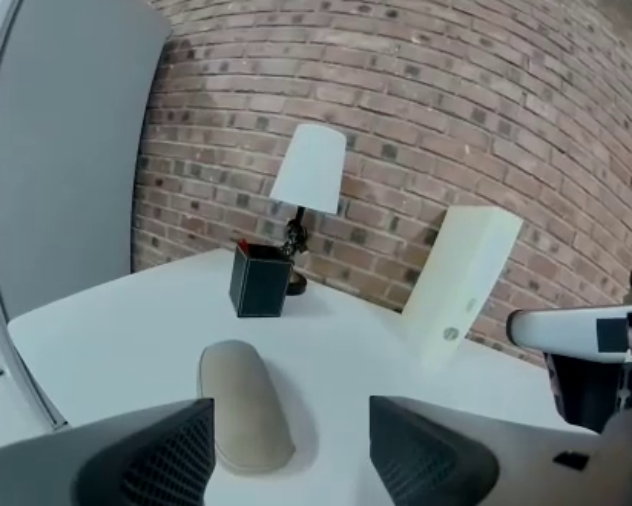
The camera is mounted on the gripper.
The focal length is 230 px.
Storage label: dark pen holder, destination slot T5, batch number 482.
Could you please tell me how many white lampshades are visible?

One lampshade.

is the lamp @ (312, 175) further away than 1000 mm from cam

no

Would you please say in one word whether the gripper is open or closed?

Open

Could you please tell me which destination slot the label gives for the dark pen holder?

The label gives destination slot T5 for the dark pen holder.

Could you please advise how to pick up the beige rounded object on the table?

Grip it gently across its narrow sides.

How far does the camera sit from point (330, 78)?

around 581 mm

